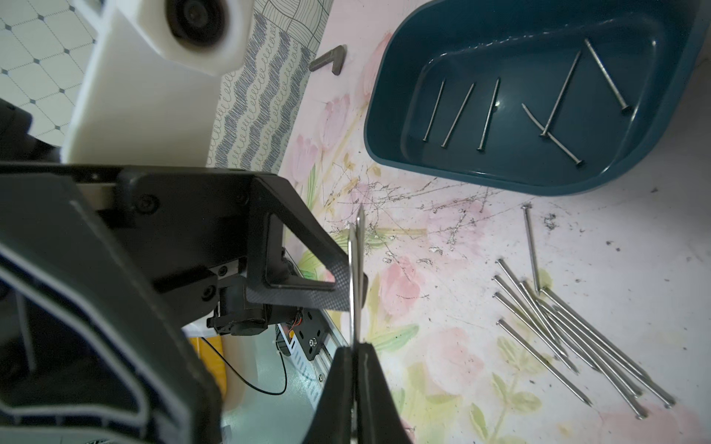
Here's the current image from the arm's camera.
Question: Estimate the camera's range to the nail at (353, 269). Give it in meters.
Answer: 0.093 m.

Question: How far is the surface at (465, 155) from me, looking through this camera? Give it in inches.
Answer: 10.9 in.

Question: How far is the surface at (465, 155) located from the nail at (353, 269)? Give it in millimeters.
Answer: 237 mm.

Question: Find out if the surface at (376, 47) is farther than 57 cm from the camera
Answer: Nope.

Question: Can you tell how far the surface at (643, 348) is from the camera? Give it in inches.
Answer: 6.8 in.

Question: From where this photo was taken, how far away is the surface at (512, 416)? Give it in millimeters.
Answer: 220 mm.

